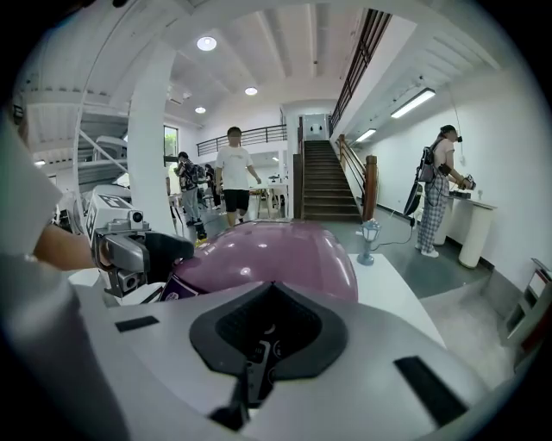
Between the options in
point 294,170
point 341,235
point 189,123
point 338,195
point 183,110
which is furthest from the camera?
point 189,123

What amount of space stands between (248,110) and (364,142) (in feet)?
19.569

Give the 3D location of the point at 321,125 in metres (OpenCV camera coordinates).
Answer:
(2.666, -5.377, 6.373)

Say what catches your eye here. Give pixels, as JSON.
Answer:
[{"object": "lid", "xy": [277, 254]}]

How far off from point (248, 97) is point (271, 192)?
22.606 feet

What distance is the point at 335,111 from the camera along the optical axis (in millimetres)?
4054

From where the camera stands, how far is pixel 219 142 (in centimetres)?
664.2

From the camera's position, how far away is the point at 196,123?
615.9 centimetres

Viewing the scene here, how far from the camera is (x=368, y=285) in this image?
14.62 inches

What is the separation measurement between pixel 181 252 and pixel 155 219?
3.669 ft

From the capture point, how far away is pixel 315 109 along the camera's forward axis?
218.08 inches

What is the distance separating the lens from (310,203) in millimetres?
2868

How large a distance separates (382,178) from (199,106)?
31.128 ft

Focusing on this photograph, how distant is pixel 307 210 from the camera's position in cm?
275.9

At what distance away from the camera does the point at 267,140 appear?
6187 mm

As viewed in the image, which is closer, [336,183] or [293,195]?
[293,195]

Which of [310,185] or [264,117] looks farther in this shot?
[264,117]

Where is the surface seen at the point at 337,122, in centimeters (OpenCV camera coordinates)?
(234.1, -358.1, 396.3)
